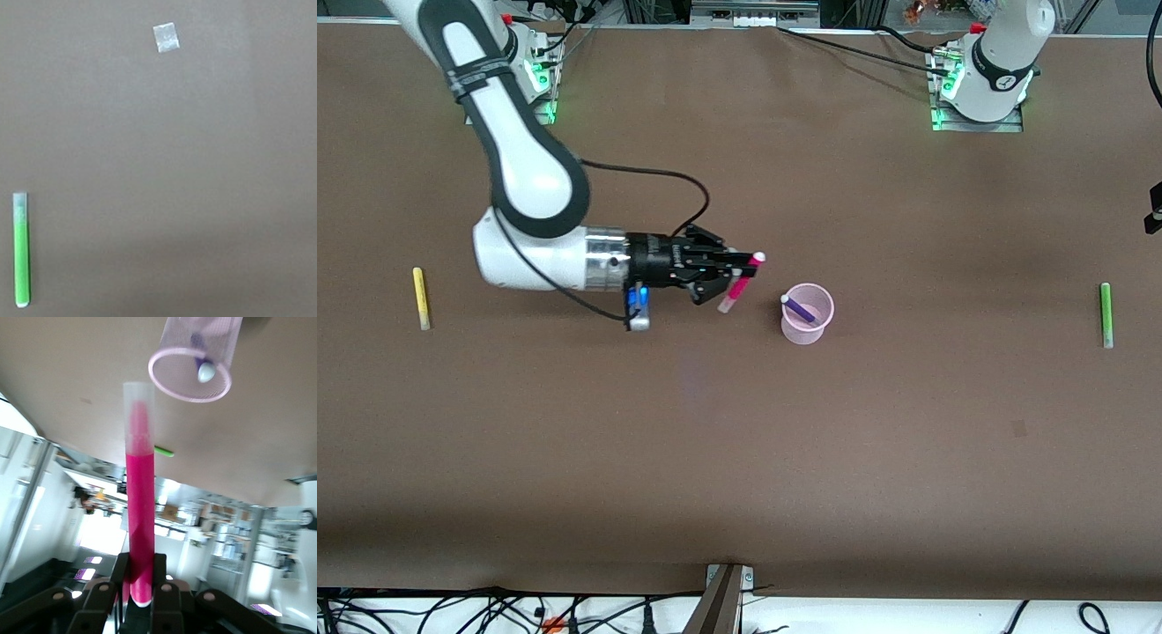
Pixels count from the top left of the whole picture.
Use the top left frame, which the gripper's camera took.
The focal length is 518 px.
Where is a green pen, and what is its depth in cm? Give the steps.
Location: (21, 251)
Edges: (20, 192), (23, 306)
Span in pixels = √((23 − 20)² + (306 − 192)²) = 114 px
Physical span ≈ 13.2 cm
Distance = focal length × physical span / span in pixels = 518 × 13.2 / 114 = 60.0 cm
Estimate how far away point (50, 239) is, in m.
0.593
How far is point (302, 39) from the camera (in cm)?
58.5
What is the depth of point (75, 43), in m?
0.580
